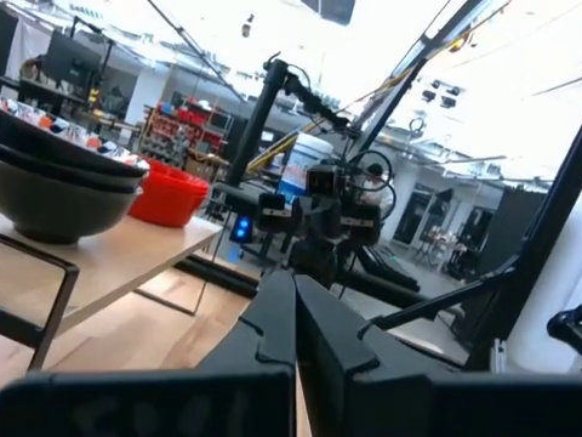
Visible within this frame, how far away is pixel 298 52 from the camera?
3.967 metres

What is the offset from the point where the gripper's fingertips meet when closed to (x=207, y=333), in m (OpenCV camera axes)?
(-0.128, 0.153, 0.475)

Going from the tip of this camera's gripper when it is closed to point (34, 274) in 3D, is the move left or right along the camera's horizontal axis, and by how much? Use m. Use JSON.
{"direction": "left", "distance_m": 0.169}

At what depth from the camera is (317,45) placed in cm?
394.1

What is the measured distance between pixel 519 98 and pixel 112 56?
393.4 centimetres

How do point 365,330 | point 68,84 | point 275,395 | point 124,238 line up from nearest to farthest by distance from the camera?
point 275,395 < point 365,330 < point 124,238 < point 68,84

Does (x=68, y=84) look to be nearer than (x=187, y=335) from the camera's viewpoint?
No

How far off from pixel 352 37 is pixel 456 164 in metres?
1.607

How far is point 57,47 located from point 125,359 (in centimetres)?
415.2

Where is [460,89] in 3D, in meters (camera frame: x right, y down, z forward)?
(1.578, -1.212, 3.808)

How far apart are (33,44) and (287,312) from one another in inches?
190.84

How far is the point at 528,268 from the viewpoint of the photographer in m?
0.718

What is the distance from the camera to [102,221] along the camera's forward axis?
0.308 meters

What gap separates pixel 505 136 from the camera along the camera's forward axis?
12.412 ft

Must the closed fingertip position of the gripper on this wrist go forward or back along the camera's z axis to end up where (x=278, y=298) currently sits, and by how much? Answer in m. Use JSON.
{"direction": "back", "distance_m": 0.023}

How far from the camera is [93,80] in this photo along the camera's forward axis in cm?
384.8

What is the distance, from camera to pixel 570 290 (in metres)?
2.820

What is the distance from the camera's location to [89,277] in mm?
285

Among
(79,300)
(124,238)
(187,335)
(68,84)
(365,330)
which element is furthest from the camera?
(68,84)

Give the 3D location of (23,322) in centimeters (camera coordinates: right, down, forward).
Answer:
(-14.2, 5.5, 19.6)

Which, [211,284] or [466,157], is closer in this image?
[211,284]

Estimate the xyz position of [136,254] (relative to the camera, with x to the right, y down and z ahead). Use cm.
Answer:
(-15.4, 3.6, 37.8)

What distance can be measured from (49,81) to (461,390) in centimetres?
444.2

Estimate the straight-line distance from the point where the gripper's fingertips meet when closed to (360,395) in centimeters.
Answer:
5.3

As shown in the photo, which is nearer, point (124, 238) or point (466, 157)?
point (124, 238)

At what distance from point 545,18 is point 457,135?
1.094 metres

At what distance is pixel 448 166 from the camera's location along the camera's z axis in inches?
154.93
